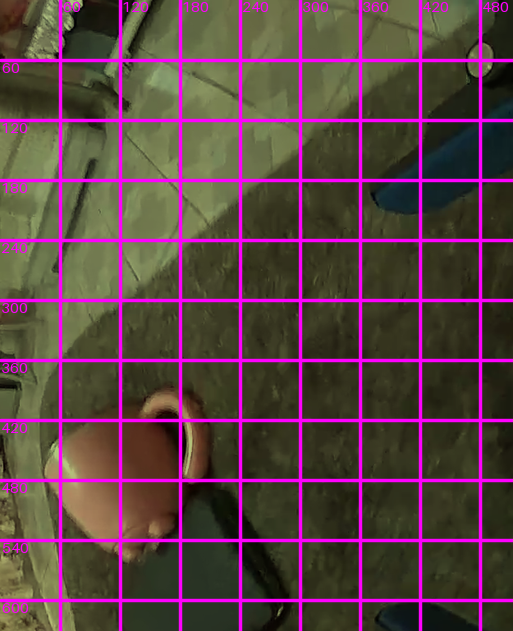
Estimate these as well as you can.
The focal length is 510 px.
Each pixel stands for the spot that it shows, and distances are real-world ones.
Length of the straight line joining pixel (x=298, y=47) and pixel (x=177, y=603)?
That's roughly 109.7 cm.
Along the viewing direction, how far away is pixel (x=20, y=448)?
I'd estimate 240.9 cm.
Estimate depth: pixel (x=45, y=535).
Close to 204.4 cm.
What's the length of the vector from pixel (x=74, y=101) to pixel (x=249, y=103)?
They're about 110.2 cm apart.
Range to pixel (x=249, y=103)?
The camera is 112.9 cm from pixel (x=249, y=103).
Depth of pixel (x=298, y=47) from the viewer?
I'd say 102.1 cm.
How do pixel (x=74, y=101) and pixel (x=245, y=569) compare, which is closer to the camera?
pixel (x=245, y=569)
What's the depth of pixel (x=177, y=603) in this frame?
Roughly 25.6 cm from the viewpoint.
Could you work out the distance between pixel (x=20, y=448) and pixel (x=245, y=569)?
About 258.0 cm.
